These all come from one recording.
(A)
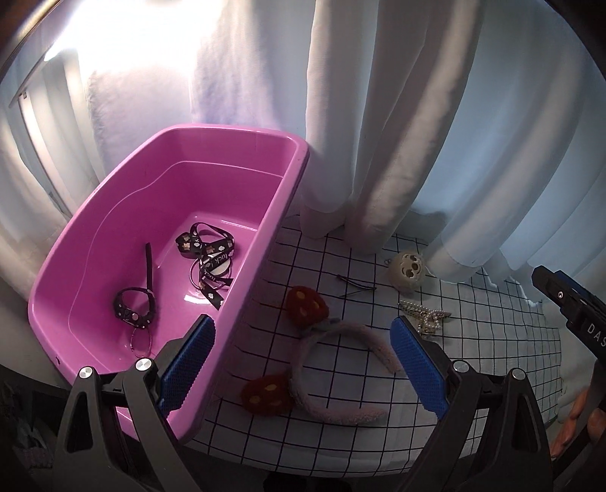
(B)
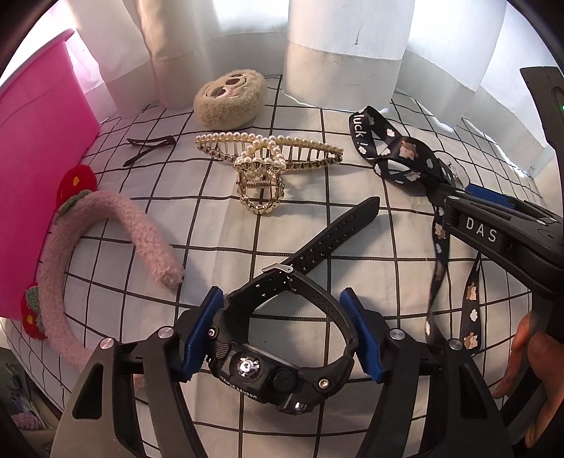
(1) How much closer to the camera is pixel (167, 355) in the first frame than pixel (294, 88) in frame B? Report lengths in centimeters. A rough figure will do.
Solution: 11 cm
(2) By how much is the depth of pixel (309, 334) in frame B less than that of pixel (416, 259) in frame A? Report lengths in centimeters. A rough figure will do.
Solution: 25 cm
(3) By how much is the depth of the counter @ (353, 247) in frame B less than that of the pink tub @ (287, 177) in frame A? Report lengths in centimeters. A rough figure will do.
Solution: 9 cm
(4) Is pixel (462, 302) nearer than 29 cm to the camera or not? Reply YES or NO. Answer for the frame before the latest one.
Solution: NO
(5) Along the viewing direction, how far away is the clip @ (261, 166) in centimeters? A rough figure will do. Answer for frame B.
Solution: 12 cm
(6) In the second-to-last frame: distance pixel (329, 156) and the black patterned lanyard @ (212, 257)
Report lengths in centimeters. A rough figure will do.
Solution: 23 cm
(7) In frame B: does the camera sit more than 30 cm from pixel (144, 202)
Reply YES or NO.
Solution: NO
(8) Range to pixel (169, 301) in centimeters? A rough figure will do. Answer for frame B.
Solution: 12 cm
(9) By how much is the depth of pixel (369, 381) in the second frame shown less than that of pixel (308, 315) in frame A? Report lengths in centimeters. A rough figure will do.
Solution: 21 cm
